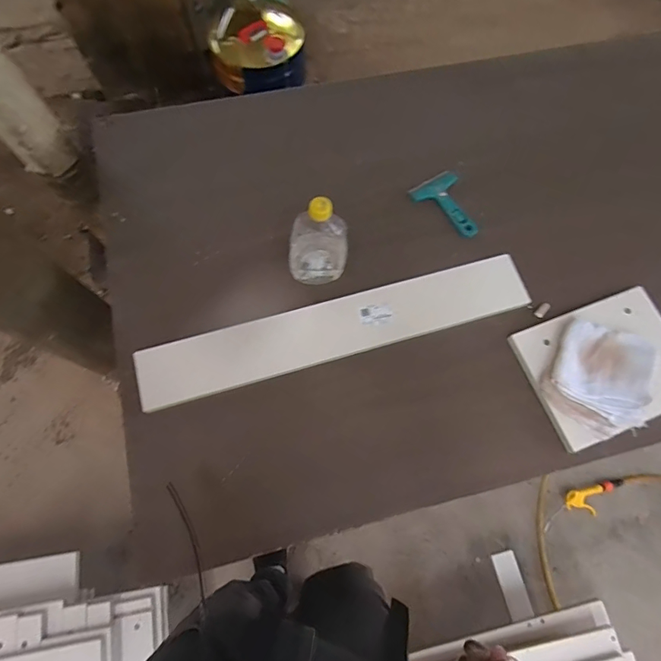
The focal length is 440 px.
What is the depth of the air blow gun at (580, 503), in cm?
128.0
